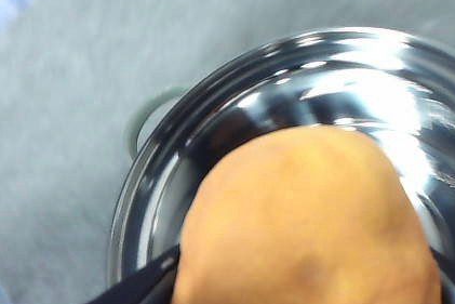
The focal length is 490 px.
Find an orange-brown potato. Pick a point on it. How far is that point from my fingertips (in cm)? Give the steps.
Where the fingertips would meet: pixel (301, 257), depth ≈ 13.4 cm
Orange-brown potato: pixel (308, 280), depth ≈ 8.8 cm
Forward = object depth − fingertip depth = 8.8 − 13.4 = -4.6 cm
Right of the fingertips ≈ 0.1 cm
Down from the fingertips ≈ -0.5 cm
Total distance = √(forward² + right² + down²) = √((-4.6)² + 0.1² + (-0.5)²) = 4.6 cm
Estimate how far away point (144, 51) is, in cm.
53.5
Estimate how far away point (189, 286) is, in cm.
9.8
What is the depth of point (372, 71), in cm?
29.0
